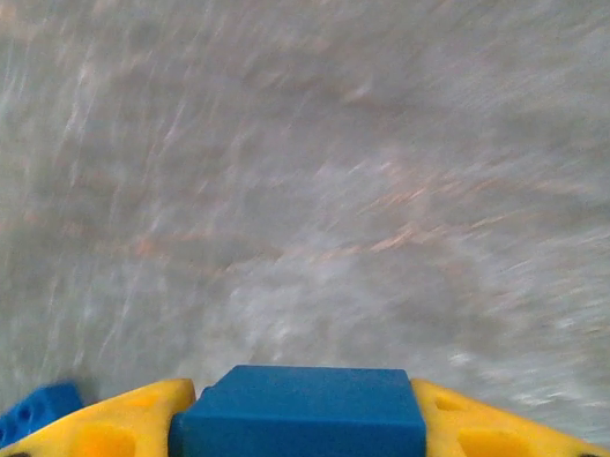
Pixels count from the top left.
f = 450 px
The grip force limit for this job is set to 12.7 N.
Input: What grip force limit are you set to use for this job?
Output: 12.7 N
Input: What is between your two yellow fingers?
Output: A blue block is between the yellow fingers.
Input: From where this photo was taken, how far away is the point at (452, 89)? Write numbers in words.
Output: Nineteen centimetres.
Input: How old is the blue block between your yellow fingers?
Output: Can't tell from the photo.
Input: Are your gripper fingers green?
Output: No, the gripper fingers are yellow.
